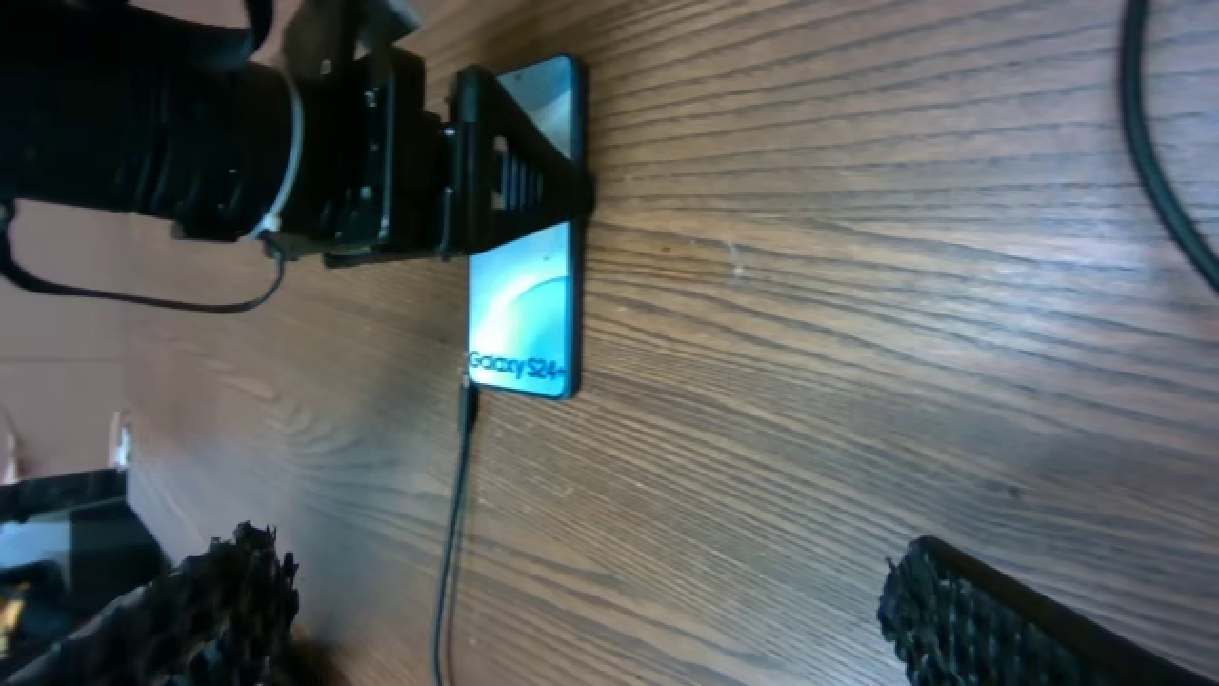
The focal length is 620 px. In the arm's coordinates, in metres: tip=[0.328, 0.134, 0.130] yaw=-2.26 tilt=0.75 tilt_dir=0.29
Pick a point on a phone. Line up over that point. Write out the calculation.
Phone: at (526, 275)
Where the gripper would land: (865, 433)
Gap right in the image ≈ -0.154 m
Gap up in the image ≈ 0.057 m
Image right, in the arm's axes = (cos(yaw), sin(yaw)) = (cos(-2.26), sin(-2.26)) = (-0.636, -0.772)
Image up, in the arm's axes = (-sin(yaw), cos(yaw)) = (0.772, -0.636)
Move = gap right × image right + gap up × image up = -0.154 × (-0.636, -0.772) + 0.057 × (0.772, -0.636) = (0.142, 0.083) m
Target = tip + move = (0.328, 0.134) + (0.142, 0.083) = (0.470, 0.217) m
Distance to move = √(0.142² + 0.083²) = 0.164 m
Lined up already (within 0.02 m)? 0.164 ≥ 0.02, so no
